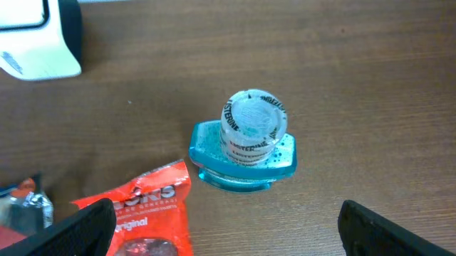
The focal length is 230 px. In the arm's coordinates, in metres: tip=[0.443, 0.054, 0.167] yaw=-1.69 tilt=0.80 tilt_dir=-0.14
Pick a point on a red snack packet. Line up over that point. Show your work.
Red snack packet: pixel (151, 234)
Spot straight below the gripper: (223, 215)
Offset right in the image ~ -0.066 m
Offset up in the image ~ -0.017 m
Image right, in the arm's axes = (cos(yaw), sin(yaw)) = (cos(-1.69), sin(-1.69)) = (-0.119, -0.993)
Image up, in the arm's axes = (-sin(yaw), cos(yaw)) = (0.993, -0.119)
Move = offset right * image right + offset up * image up = -0.066 * (-0.119, -0.993) + (-0.017) * (0.993, -0.119) = (-0.009, 0.068) m
Goal = tip + move = (0.443, 0.054) + (-0.009, 0.068) = (0.434, 0.122) m
Length of the move = sqrt((-0.009)**2 + 0.068**2) = 0.069 m
Lined up to begin with (within 0.02 m)? 0.069 >= 0.02, so no
